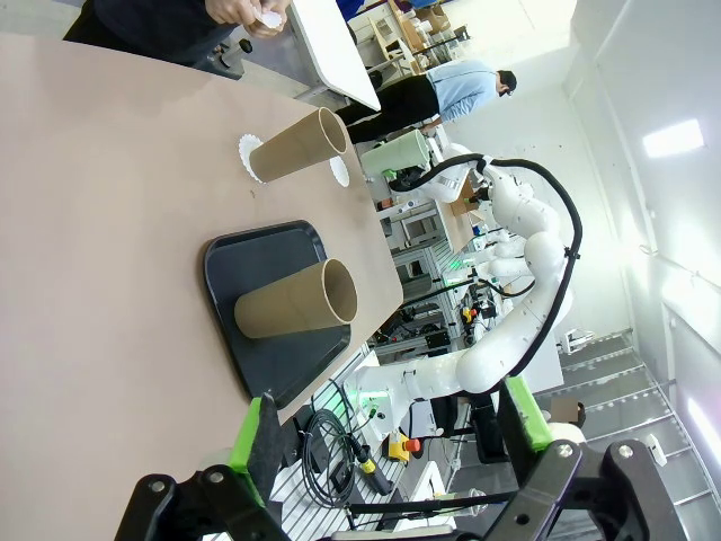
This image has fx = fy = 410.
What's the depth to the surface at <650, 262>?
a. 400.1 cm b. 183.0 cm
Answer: a
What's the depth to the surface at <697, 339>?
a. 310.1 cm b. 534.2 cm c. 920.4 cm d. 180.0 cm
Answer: a
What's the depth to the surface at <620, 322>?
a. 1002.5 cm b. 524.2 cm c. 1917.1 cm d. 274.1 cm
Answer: b
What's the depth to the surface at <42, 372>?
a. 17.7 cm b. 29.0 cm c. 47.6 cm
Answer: b
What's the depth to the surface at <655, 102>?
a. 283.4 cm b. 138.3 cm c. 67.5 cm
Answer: a
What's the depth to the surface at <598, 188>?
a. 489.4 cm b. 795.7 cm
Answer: a
